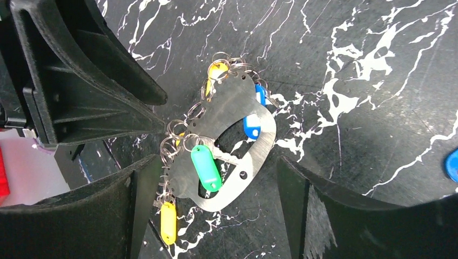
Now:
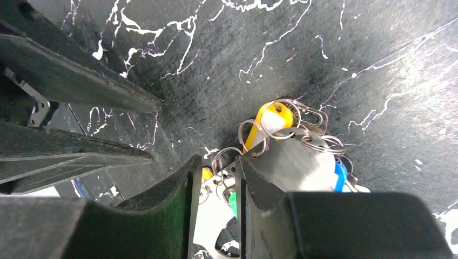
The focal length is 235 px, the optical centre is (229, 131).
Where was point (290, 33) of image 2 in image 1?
[217, 26]
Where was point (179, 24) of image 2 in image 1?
[162, 45]
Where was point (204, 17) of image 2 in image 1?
[175, 36]
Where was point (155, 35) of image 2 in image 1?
[150, 56]
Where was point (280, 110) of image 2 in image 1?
[219, 66]
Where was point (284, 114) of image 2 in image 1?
[221, 67]
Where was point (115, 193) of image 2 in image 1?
hidden
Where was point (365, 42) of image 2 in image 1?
[251, 15]
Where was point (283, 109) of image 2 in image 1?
[220, 64]
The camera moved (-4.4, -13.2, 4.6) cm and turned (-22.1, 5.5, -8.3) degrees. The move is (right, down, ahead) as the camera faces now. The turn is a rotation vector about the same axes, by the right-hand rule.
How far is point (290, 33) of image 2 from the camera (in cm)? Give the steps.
Match in image 1: (217, 26)
Lens distortion: small
Without the rotation = (217, 26) rotated by (22.1, -5.5, 8.3) degrees = (215, -118)
Shift in y = -118 - 33 = -151 px
Pixels from centre = -118 - 131 = -249 px
Depth = (focal length * move down - pixels from centre * move ahead) / shift = (235 * (-13.2) - (-249) * 4.6) / (-151) = (-3102 - (-1145.4)) / (-151) = -1956.6 / (-151) = 13.0 cm
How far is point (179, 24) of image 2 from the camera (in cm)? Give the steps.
Match in image 1: (162, 45)
Lens distortion: small
Without the rotation = (162, 45) rotated by (22.1, -5.5, 8.3) degrees = (139, -103)
Shift in y = -103 - 24 = -127 px
Pixels from centre = -103 - 131 = -234 px
Depth = (focal length * move down - pixels from centre * move ahead) / shift = (235 * (-13.2) - (-234) * 4.6) / (-127) = (-3102 - (-1076.4)) / (-127) = -2025.6 / (-127) = 15.9 cm
